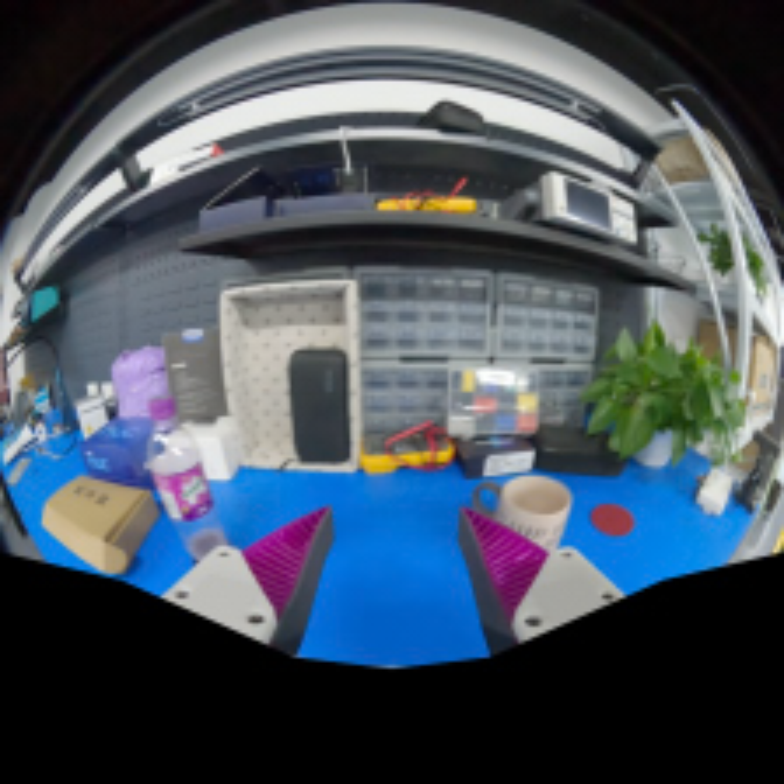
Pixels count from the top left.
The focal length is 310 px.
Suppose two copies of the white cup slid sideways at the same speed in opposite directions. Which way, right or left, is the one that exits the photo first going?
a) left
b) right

a

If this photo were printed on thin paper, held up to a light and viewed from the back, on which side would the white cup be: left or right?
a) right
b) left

a

